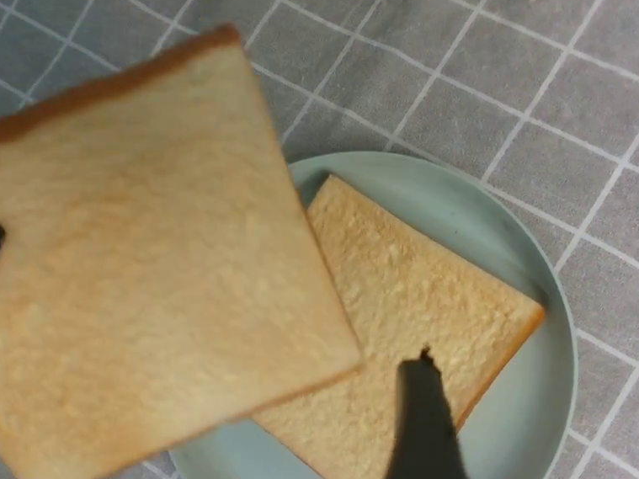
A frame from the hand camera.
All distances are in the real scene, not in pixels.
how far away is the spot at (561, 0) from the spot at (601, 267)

0.135m

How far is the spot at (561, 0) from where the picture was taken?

0.381m

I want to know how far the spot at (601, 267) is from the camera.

0.344m

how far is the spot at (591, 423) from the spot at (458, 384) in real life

0.061m

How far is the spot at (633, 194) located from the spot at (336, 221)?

0.134m

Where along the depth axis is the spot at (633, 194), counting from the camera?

0.351m

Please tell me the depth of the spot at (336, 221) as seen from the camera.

0.338m

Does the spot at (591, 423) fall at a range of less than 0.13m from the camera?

no

